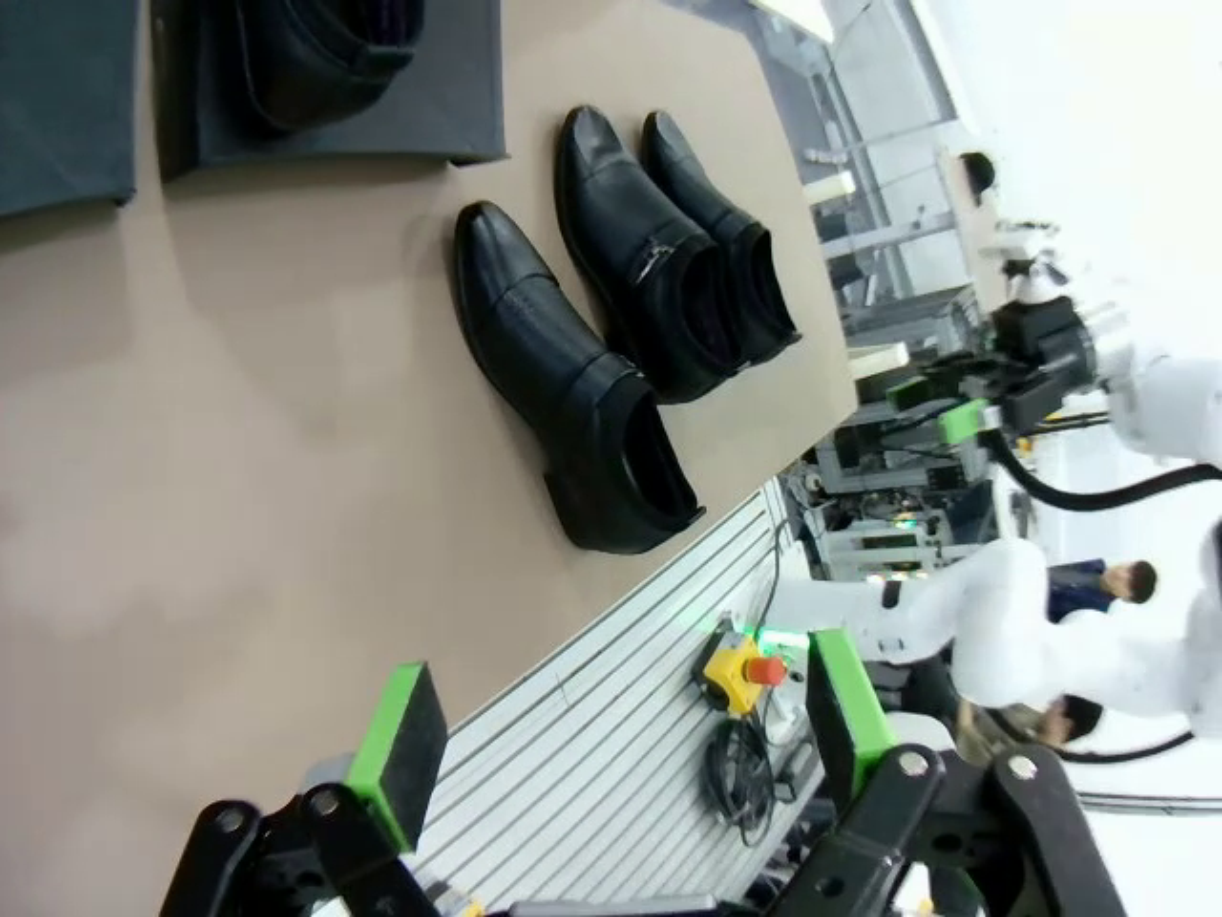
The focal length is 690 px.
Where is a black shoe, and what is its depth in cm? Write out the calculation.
Location: (621, 491)
Edges: (474, 205), (653, 545)
Apparent size = sqrt((653 - 474)^2 + (545 - 205)^2) = 384 px
Actual size ≈ 27.2 cm
Depth = focal length * actual size / apparent size = 690 * 27.2 / 384 = 48.9 cm
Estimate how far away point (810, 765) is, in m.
1.01
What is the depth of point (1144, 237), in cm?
234.3
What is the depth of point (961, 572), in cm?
81.9
